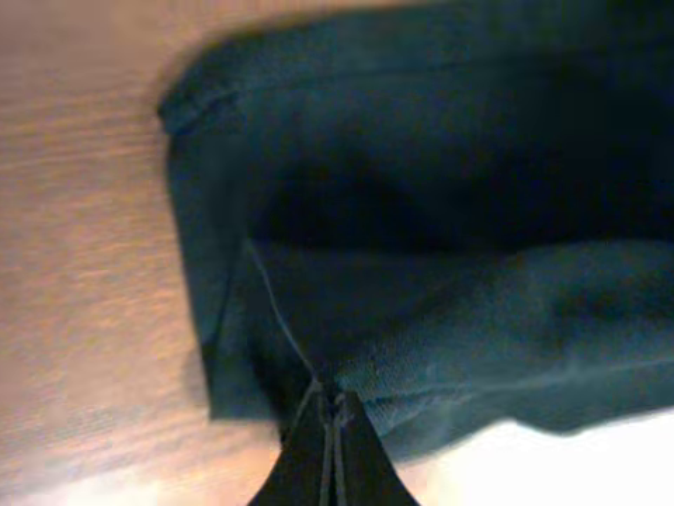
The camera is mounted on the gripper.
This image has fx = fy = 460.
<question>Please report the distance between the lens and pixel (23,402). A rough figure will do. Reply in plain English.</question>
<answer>Around 24 centimetres.</answer>
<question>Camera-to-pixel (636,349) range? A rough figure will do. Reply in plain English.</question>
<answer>Roughly 25 centimetres from the viewpoint.</answer>
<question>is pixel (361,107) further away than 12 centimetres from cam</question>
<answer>Yes</answer>
